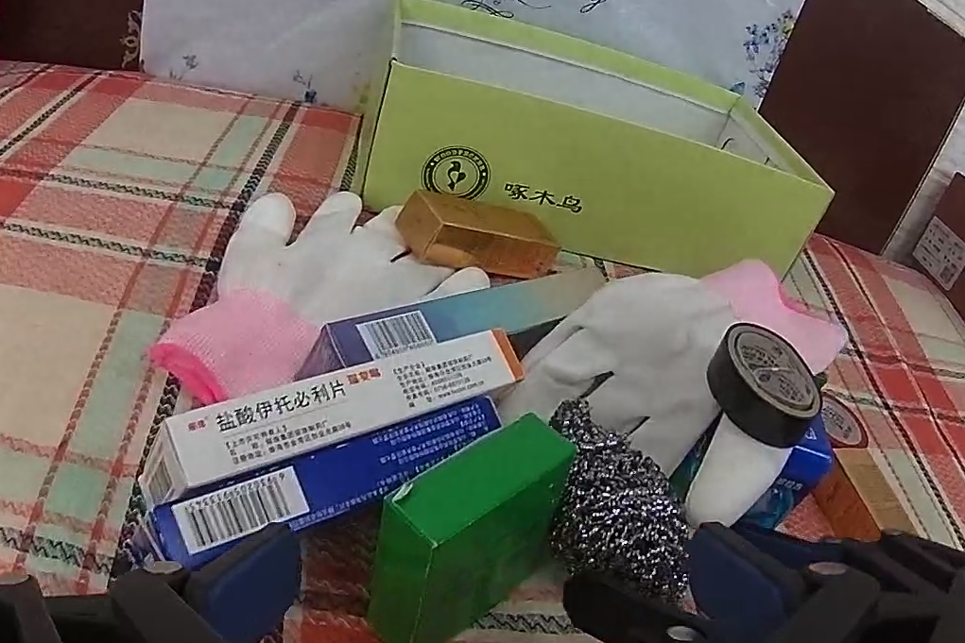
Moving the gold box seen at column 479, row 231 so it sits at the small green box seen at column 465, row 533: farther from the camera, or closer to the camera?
Closer
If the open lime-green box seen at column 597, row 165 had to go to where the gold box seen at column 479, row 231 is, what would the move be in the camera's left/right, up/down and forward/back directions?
Left: 6.3 centimeters, then down: 4.4 centimeters, then back: 3.6 centimeters
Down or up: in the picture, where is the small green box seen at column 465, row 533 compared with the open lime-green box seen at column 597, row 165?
Down
